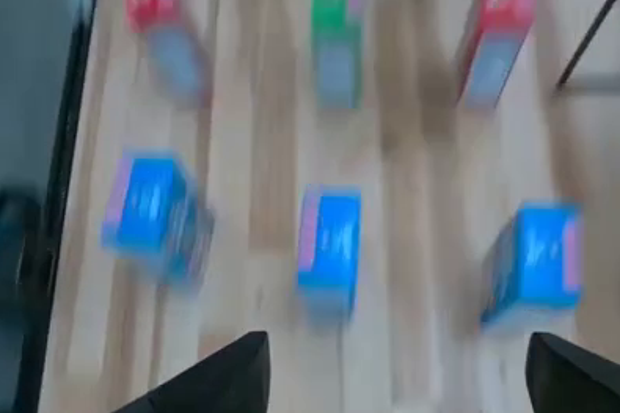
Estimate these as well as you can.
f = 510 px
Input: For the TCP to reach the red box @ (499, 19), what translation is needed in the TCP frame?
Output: right 11.3 cm, up 10.3 cm, forward 38.5 cm
